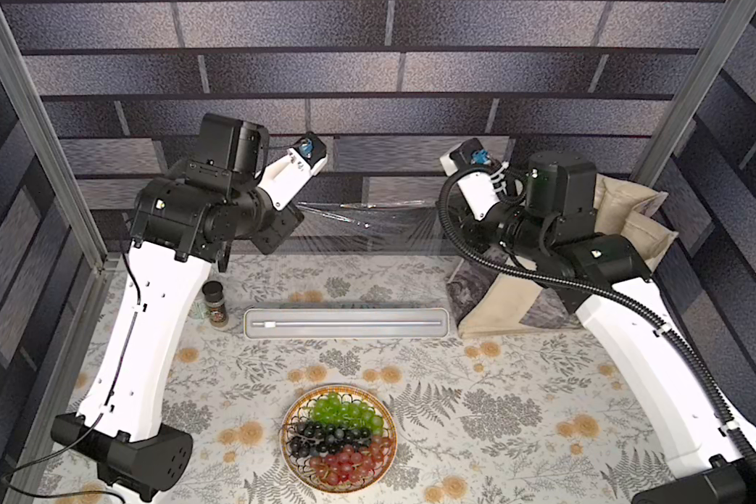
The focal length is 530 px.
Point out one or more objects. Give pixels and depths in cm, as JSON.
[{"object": "beige canvas tote bag", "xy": [623, 207], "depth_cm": 96.4}, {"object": "woven plate of grapes", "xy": [339, 439], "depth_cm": 89.9}]
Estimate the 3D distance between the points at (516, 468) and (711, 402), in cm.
49.9
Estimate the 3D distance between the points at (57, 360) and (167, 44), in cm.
67.0
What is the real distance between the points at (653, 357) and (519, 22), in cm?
66.0
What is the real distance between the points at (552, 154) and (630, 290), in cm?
17.4
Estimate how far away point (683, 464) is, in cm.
45.5
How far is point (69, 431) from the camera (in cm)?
48.0
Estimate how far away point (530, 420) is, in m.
0.975
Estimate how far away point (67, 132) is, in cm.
102.7
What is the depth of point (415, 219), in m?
1.212
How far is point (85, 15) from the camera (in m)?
0.862
